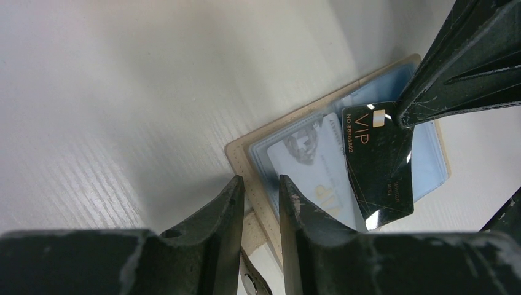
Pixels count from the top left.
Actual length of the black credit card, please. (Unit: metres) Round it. 0.08
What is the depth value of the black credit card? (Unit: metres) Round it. 0.17
